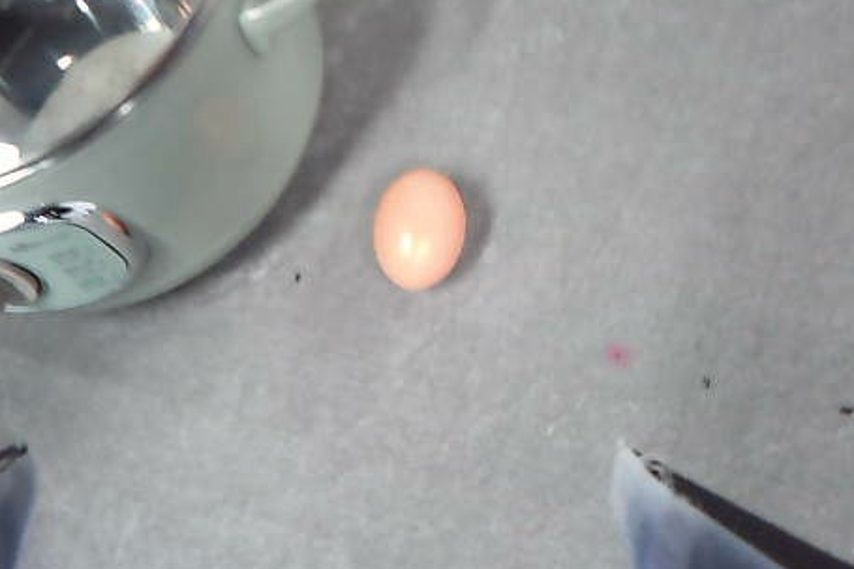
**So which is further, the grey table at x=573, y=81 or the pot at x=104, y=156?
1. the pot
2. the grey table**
2. the grey table

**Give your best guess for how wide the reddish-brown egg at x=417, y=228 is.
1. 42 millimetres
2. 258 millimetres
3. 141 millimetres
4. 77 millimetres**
1. 42 millimetres

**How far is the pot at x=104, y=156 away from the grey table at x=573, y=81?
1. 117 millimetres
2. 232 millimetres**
2. 232 millimetres

